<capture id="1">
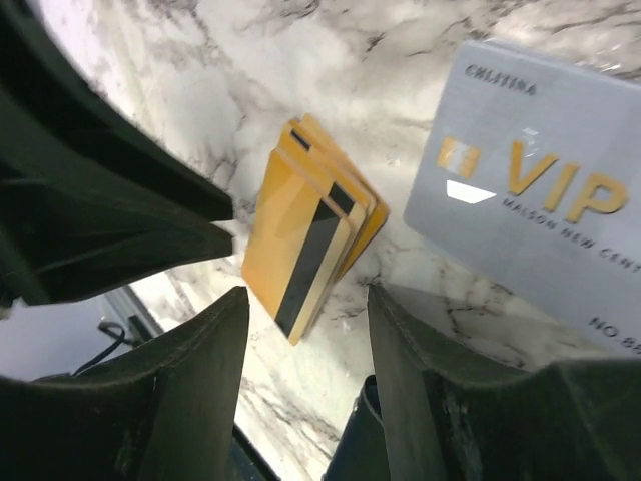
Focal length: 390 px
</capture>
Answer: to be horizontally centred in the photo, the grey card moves left.
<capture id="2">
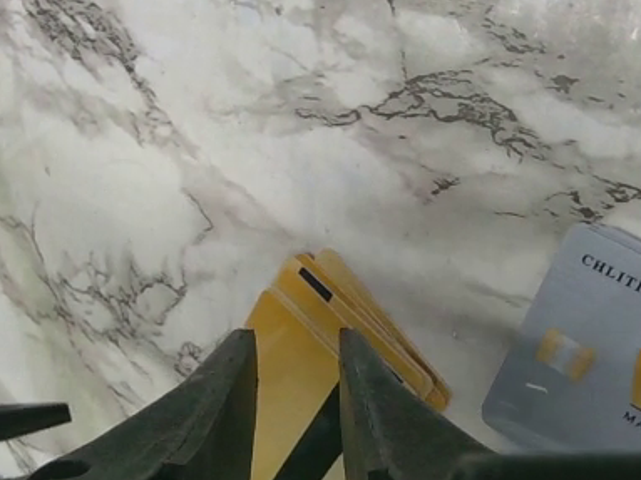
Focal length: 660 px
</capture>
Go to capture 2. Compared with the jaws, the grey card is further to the right in the image.
